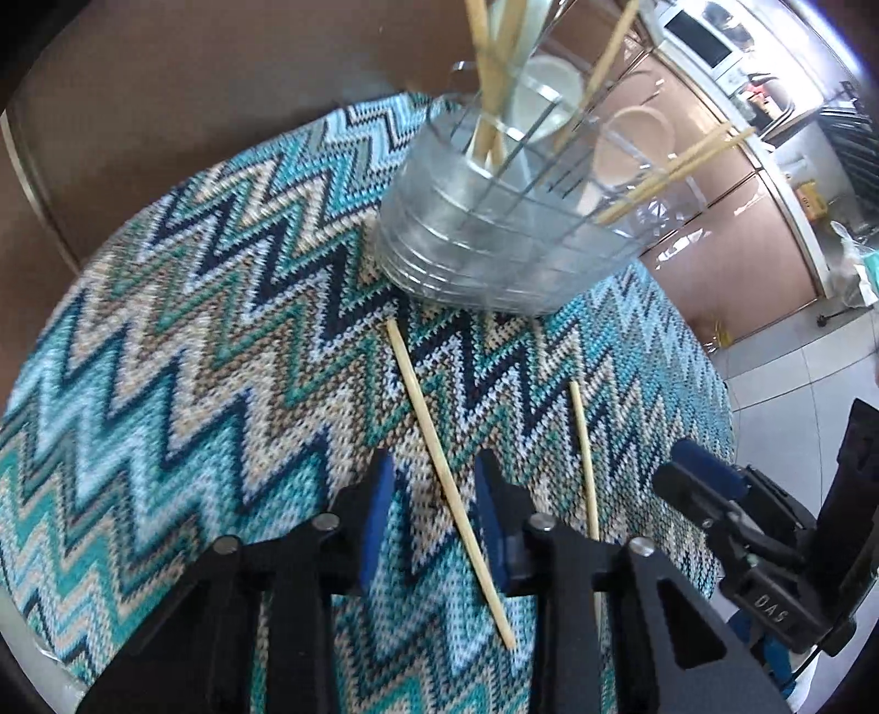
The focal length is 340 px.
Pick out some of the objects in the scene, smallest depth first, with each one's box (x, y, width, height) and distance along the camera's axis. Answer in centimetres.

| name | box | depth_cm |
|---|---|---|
| metal wire basket | [373, 70, 331, 245] | 13.2 |
| wooden chopstick | [569, 380, 31, 160] | 17.8 |

